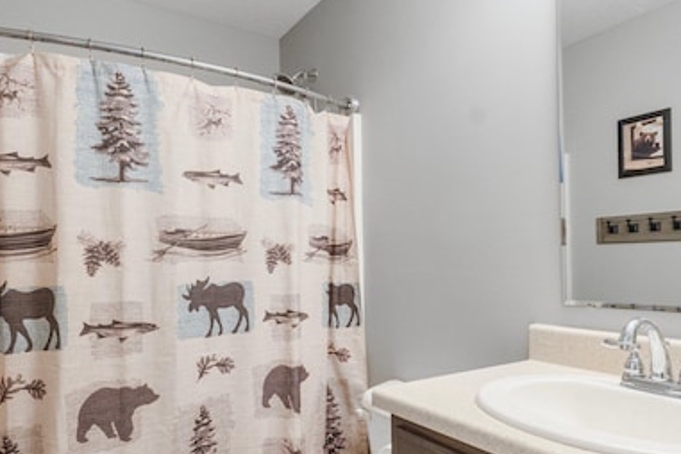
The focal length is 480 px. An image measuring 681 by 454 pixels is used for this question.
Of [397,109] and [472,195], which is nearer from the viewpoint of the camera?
[472,195]

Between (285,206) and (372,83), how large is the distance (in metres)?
0.67

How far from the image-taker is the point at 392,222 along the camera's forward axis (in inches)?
77.5

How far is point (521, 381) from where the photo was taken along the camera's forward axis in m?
1.06

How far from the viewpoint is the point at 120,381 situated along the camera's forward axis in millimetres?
1533

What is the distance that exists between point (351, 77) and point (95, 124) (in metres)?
1.12

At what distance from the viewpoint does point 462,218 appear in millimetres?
1632

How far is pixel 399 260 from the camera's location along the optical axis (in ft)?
6.31

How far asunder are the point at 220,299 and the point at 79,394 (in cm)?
53

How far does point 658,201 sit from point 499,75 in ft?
2.02

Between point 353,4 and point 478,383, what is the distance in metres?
1.79

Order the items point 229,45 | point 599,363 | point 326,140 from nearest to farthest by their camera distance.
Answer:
1. point 599,363
2. point 326,140
3. point 229,45

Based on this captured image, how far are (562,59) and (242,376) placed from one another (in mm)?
1474

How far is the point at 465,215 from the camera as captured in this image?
1620 millimetres

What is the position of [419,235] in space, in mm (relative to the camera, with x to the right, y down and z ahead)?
(303, 37, 1827)

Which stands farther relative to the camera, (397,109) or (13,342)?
(397,109)

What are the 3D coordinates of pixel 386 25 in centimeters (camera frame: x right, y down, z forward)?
(19, -81, 201)

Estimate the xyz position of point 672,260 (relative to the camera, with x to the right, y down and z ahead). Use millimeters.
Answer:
(785, 81, 1109)

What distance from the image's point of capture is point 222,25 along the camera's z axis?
2.66 metres

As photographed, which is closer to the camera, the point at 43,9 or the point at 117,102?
the point at 117,102

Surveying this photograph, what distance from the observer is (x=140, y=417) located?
1.55 metres

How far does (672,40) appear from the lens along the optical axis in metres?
1.14

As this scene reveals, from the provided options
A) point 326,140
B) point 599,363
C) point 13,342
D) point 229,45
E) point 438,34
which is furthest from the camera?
point 229,45
